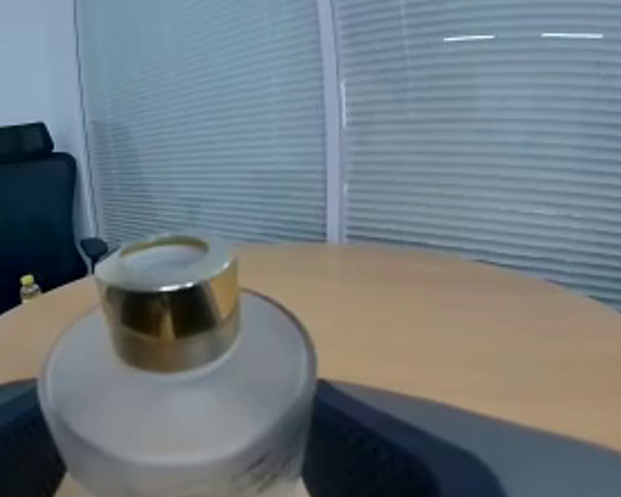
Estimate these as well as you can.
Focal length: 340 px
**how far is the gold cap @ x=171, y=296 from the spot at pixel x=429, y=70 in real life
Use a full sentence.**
A string stretched from the spot at pixel x=429, y=70 to the gold cap @ x=171, y=296 would measure 79.4 cm.

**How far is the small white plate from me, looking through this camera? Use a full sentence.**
The camera can't see the small white plate from here.

